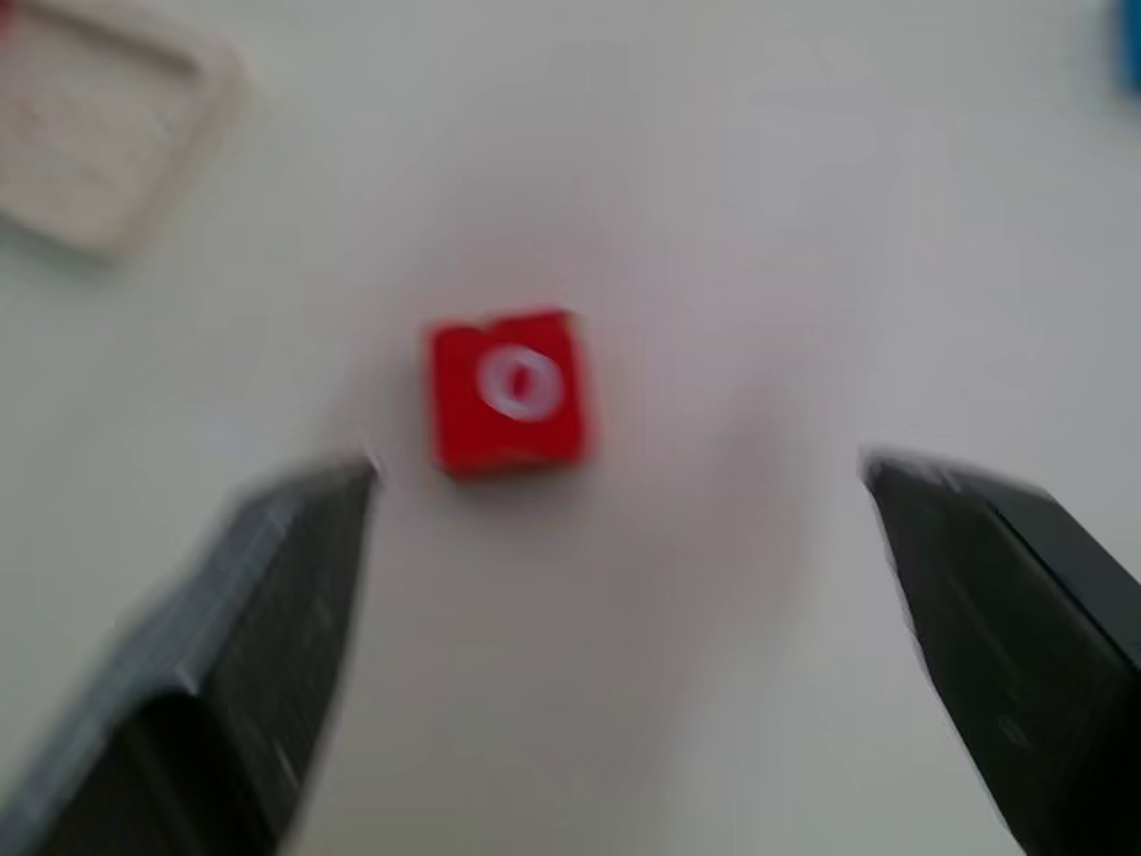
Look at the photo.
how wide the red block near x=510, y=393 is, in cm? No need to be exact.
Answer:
My estimate is 3cm.
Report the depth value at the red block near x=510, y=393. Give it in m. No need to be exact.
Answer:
Roughly 0.14m.
